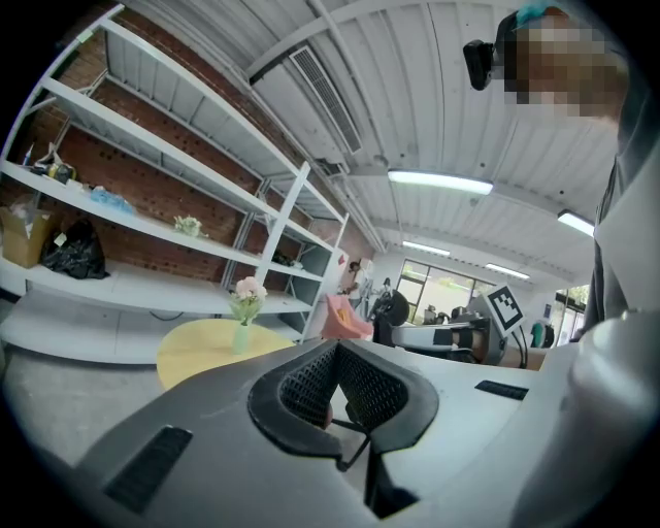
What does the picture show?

A fisheye view past a black gripper shows a large room with metal shelves along a brick wall, a yellow table with a vase of flowers, and a person at the right whose face is blurred out.

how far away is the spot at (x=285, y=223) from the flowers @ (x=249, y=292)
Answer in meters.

0.92 metres

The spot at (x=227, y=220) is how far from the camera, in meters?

1.42 metres

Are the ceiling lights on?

Yes, they're lit.

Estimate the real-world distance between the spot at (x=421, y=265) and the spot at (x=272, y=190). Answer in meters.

5.19 metres

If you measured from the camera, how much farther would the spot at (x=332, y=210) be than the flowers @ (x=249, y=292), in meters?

1.30 metres

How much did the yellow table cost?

I can't tell the table's price from a photo.

